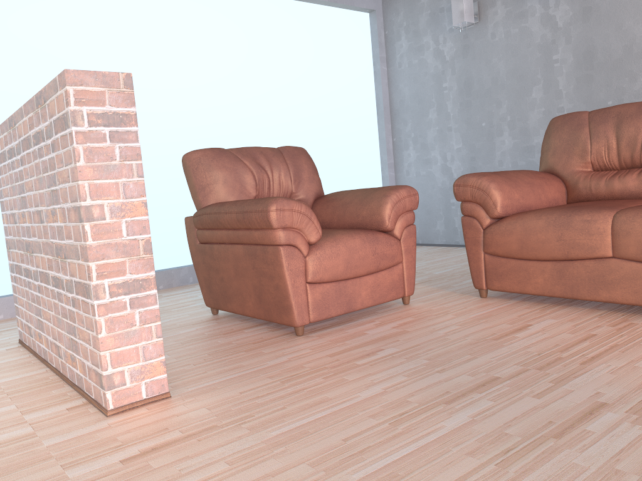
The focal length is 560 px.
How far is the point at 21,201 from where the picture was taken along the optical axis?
2359 mm

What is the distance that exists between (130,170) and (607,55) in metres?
3.56

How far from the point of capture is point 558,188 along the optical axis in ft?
10.2

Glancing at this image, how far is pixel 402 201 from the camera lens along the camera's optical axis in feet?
9.26

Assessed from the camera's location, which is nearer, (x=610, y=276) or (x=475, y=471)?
(x=475, y=471)

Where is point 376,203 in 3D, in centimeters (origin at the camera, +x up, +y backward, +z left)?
(19, -283, -28)

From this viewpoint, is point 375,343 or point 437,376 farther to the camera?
point 375,343

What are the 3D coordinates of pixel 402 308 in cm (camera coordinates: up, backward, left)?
(-35, -284, -42)

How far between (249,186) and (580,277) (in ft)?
5.54

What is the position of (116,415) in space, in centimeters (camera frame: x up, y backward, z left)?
(-54, -172, 63)

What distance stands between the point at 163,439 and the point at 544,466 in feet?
3.18

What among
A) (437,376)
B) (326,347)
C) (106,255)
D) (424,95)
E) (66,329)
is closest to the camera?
(106,255)

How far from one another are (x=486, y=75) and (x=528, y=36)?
1.49 ft

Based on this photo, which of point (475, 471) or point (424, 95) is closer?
point (475, 471)

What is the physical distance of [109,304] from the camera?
1.72m

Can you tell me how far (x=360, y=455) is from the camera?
1333mm

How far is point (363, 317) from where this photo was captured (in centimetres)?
273

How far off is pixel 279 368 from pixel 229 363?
0.23 metres

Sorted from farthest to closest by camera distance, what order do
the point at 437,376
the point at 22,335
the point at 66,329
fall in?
1. the point at 22,335
2. the point at 66,329
3. the point at 437,376

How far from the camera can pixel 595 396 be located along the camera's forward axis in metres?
1.56

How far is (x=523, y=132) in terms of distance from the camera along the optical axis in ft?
14.7

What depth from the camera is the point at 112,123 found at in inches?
67.4

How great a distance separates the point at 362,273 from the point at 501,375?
99 centimetres
